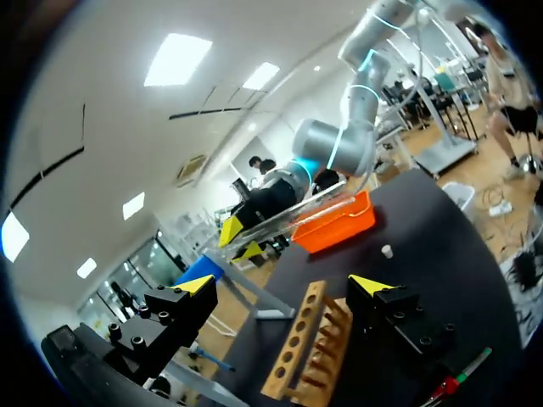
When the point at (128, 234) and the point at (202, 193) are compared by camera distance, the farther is the point at (202, 193).
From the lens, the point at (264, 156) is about 5.80 m away.
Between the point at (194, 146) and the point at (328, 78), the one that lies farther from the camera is the point at (328, 78).
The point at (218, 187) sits 6.01 m from the camera.
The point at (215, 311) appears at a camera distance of 2.72 m.
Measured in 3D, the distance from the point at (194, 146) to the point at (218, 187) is 2.84 m.
